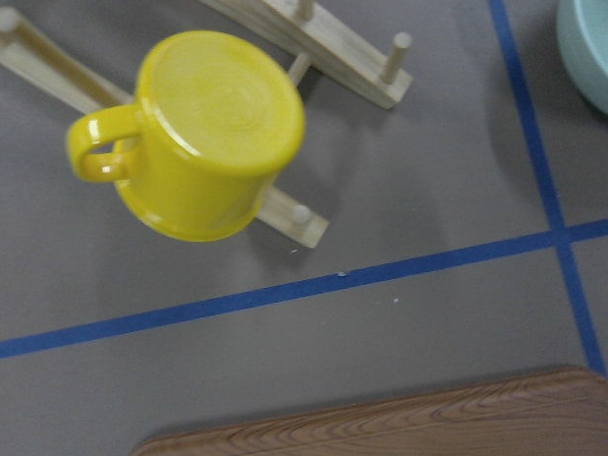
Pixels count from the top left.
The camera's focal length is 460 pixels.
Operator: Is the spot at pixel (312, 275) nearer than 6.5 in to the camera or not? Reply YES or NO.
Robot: NO.
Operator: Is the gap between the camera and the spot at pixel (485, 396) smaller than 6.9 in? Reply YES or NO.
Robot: NO.
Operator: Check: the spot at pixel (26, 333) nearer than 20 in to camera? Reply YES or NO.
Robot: YES.
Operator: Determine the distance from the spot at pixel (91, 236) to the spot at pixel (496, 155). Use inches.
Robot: About 9.8 in.
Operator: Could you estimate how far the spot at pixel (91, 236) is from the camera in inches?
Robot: About 10.7 in.
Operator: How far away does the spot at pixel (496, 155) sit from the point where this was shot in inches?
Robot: About 11.0 in.
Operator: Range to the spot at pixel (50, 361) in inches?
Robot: About 10.4 in.
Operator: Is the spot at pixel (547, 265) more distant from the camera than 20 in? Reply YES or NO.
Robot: NO.
